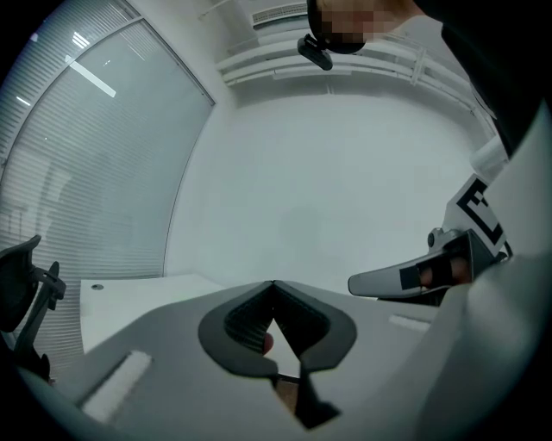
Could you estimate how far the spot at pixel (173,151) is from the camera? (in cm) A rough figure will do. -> about 74 centimeters
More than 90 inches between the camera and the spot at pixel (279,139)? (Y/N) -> N
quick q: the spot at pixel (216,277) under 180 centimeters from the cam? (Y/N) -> Y
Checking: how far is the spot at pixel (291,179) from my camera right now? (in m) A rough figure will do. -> about 0.93 meters
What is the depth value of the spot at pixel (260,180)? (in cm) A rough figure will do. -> about 100 centimeters
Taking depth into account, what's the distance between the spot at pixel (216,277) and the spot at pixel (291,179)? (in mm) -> about 965 millimeters
